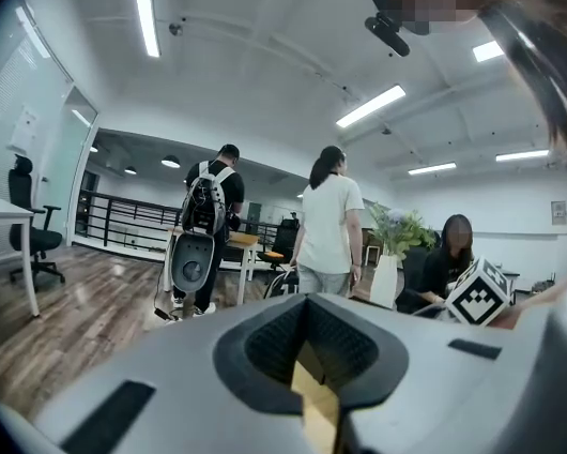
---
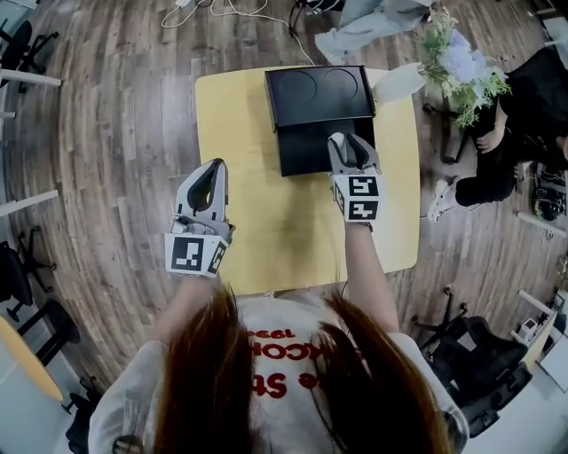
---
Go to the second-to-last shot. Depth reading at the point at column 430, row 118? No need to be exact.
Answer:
197 cm
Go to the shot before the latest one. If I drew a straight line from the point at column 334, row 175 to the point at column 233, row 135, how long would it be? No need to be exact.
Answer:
265 cm
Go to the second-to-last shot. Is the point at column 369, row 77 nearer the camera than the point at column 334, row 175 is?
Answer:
No
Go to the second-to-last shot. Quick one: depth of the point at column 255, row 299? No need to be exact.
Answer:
195 cm
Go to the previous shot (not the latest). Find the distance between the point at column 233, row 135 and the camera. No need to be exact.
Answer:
277 cm
